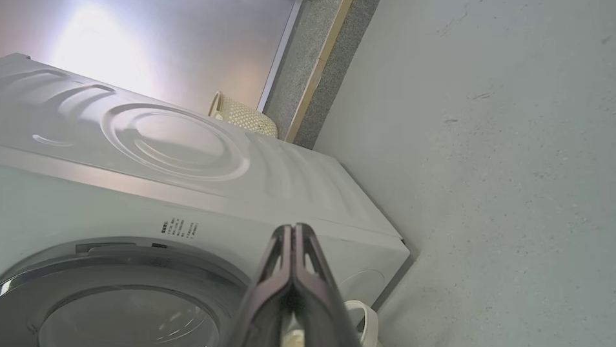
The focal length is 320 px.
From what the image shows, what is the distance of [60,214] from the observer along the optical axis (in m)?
0.398

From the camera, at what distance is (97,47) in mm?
1091

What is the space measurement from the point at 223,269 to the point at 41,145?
0.298 m

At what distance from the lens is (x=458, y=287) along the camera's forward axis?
1.768 feet

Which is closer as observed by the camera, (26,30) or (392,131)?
(392,131)

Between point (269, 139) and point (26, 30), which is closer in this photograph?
point (269, 139)

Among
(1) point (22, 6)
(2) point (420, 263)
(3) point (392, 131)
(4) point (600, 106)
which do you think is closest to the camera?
(4) point (600, 106)

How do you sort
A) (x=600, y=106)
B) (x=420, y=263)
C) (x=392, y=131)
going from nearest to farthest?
(x=600, y=106) < (x=420, y=263) < (x=392, y=131)

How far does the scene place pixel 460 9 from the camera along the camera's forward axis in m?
0.740

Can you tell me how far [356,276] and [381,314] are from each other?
13.5 cm

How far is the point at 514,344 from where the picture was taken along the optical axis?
0.434m

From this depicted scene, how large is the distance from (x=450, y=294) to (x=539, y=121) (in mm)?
318

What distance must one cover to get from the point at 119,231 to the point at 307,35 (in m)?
0.988

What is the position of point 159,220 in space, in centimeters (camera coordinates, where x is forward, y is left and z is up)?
(44.1, 21.4, -6.8)

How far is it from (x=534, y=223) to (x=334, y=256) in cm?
31.1

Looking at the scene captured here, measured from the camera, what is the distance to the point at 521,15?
1.948 ft

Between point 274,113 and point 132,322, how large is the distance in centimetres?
90.1

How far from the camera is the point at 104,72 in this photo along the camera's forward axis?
1.128m

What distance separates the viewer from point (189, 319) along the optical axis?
0.612 metres

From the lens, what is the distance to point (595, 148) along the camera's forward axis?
0.428 meters

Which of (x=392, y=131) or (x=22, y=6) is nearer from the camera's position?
(x=392, y=131)

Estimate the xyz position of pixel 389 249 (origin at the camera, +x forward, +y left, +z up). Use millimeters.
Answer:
(603, -153, -144)

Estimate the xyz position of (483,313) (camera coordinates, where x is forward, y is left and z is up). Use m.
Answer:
(0.488, -0.273, -0.218)
